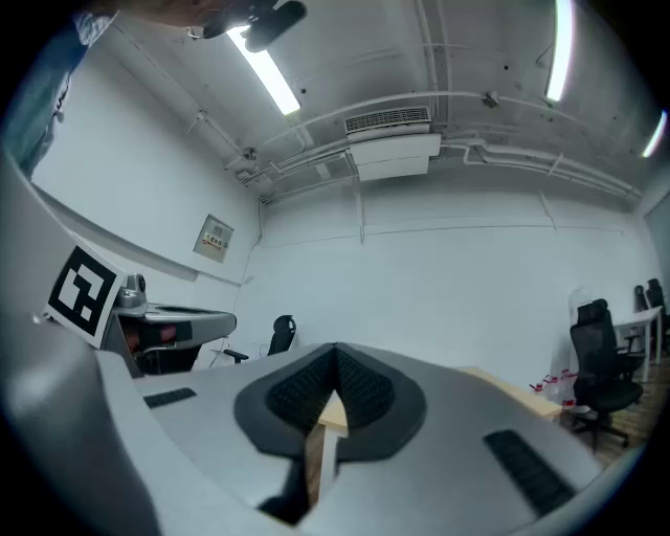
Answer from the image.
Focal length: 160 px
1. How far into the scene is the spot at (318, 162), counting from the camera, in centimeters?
182.9
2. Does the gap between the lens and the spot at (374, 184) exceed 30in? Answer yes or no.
yes
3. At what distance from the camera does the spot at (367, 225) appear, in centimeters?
178.9
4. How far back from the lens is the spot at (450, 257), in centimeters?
135.8
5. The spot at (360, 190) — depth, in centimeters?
201.7
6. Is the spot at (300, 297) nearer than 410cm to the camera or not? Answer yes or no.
yes
